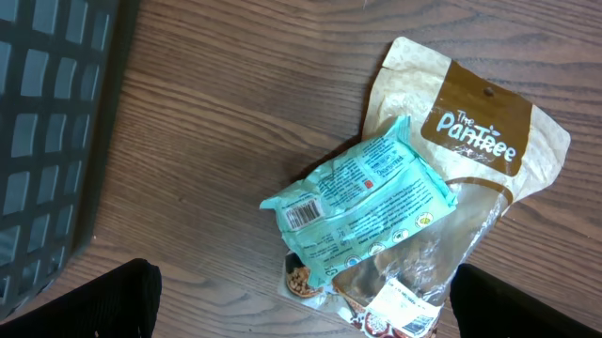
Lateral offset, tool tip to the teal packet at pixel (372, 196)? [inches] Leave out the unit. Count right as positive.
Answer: +2.0
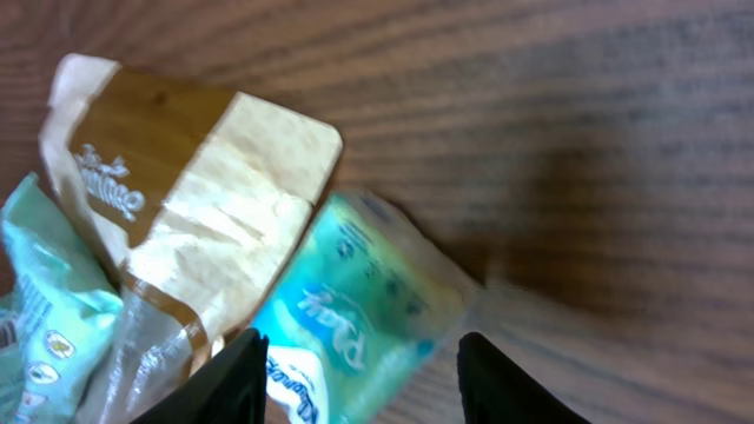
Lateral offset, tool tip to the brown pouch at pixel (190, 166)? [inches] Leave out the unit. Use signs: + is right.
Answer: -2.5
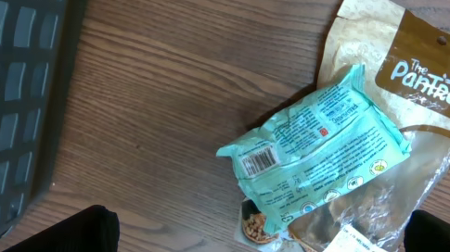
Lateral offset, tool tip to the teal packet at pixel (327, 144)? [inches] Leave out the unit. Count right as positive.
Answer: +2.0
